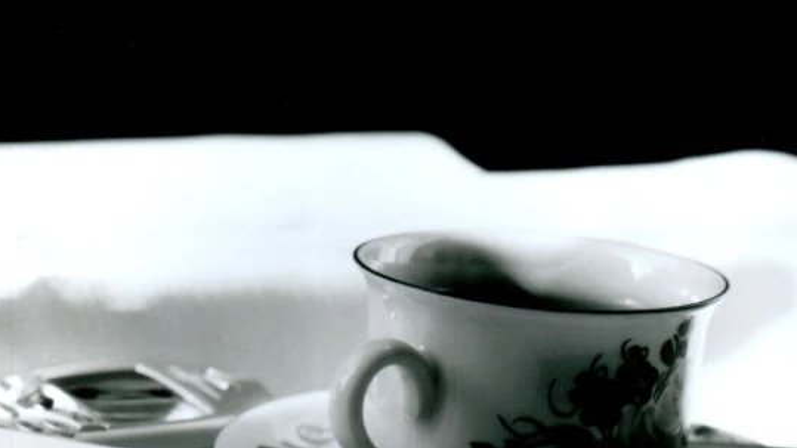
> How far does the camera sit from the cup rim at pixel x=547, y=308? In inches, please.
14.6 inches
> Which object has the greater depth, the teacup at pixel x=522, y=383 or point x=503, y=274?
Point x=503, y=274
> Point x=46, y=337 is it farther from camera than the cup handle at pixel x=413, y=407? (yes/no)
Yes
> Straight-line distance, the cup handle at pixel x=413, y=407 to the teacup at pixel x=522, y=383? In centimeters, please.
2.8 centimeters
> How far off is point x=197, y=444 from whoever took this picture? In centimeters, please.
47.3 centimeters
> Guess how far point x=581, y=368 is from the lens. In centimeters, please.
37.6 centimeters
